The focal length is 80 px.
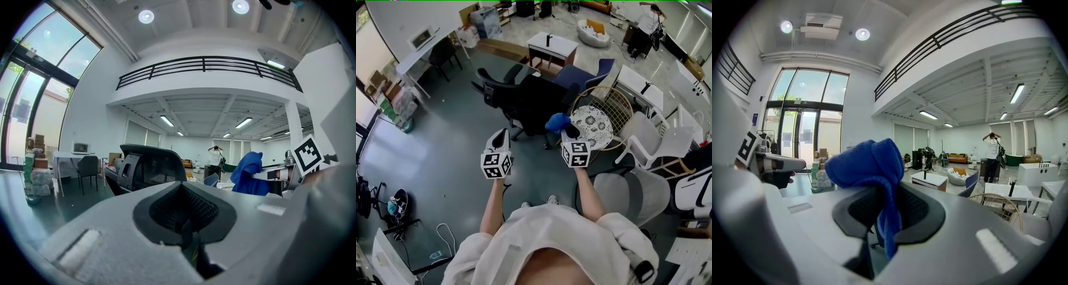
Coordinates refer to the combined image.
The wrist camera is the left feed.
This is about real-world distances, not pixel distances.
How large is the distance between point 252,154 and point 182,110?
10.205 ft

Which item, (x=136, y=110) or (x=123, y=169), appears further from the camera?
(x=136, y=110)

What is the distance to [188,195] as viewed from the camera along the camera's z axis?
0.297 feet

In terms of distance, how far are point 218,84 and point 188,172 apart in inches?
135.61

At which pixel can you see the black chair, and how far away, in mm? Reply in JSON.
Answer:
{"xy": [150, 168], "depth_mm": 301}

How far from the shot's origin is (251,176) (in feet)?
0.58

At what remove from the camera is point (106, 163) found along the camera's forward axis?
227.7 cm

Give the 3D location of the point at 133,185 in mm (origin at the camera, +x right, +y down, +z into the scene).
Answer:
(-133, 130, 226)

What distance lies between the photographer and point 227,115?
9.555 ft

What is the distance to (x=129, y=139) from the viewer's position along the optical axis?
3.57m

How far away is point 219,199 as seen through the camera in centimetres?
6.5

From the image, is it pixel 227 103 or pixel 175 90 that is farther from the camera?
pixel 227 103

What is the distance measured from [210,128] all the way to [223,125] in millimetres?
749

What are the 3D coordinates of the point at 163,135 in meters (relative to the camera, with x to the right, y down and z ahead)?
(-0.962, -0.473, 5.641)

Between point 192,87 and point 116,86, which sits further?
point 116,86

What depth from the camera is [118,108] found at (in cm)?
276.4

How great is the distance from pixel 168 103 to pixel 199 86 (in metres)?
1.42

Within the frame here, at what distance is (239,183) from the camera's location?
0.19 metres
